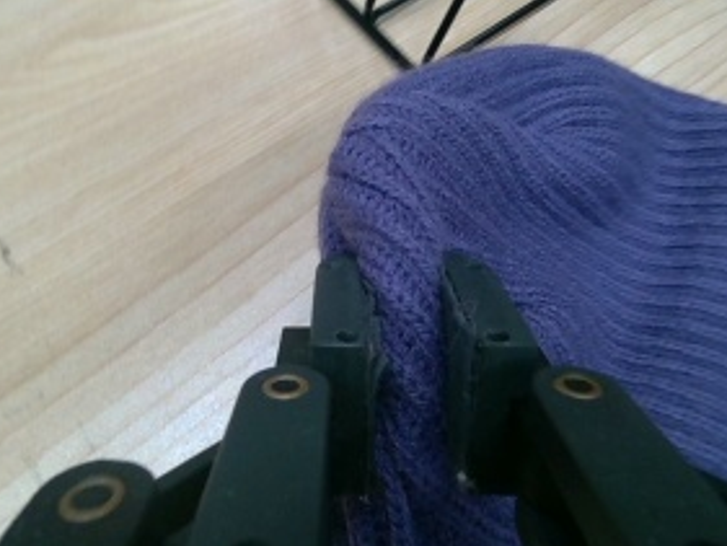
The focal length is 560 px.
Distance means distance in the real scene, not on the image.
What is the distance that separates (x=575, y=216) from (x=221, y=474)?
0.130 metres

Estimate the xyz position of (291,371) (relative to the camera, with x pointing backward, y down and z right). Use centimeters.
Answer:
(-7.4, 1.3, -1.0)

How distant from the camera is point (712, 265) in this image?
0.549 ft

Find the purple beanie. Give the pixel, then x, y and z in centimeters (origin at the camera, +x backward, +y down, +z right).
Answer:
(622, 254), at (-16.7, -0.5, 7.6)

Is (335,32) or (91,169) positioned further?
(335,32)

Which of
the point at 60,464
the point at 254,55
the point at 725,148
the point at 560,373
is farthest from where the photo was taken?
the point at 254,55

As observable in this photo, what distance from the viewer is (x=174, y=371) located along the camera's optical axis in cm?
16.6

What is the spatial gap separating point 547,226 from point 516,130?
0.089ft

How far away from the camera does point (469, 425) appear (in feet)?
0.266

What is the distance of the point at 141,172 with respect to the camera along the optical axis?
0.618ft

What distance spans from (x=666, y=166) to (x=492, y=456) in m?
0.139

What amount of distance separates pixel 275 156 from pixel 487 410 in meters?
0.135

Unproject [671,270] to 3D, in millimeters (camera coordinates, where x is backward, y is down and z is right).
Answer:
(-169, -1, 91)

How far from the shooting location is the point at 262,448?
6.0 cm

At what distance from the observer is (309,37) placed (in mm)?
209

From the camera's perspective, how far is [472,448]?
0.269ft

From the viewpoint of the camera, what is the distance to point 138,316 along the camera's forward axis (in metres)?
0.171

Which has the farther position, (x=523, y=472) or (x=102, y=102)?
(x=102, y=102)
